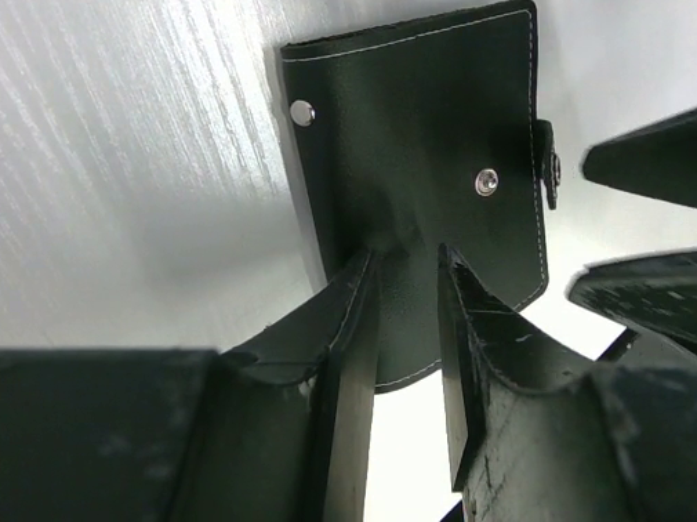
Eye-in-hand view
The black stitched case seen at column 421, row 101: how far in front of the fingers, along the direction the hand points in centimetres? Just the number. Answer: 3.2
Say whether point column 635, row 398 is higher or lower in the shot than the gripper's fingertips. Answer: lower
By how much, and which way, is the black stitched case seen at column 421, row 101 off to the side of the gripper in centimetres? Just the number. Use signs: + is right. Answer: 0.4
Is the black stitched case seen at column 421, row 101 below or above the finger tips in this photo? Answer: above
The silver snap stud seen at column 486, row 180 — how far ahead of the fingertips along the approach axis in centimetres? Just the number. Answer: 3.0
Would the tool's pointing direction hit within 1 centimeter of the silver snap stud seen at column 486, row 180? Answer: no
